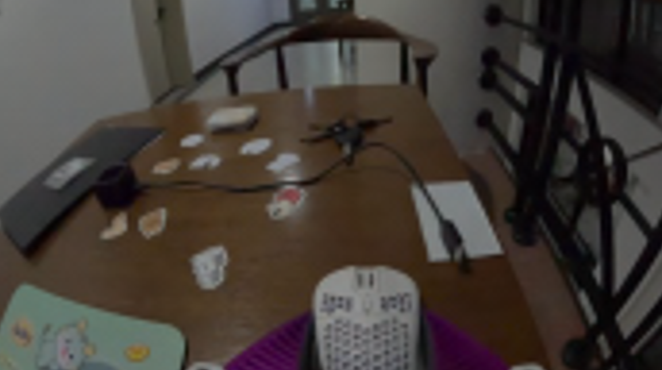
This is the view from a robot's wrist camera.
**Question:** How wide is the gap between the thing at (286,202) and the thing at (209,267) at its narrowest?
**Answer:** 5.4 cm

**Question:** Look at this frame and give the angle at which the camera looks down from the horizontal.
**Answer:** 34°

